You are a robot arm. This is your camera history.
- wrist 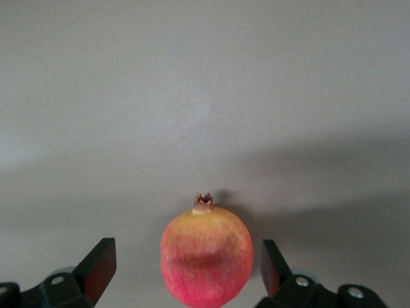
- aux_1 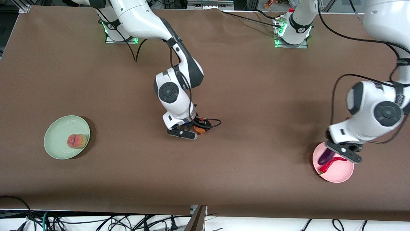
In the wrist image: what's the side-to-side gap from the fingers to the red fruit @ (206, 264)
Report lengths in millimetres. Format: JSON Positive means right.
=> {"right_mm": 11}
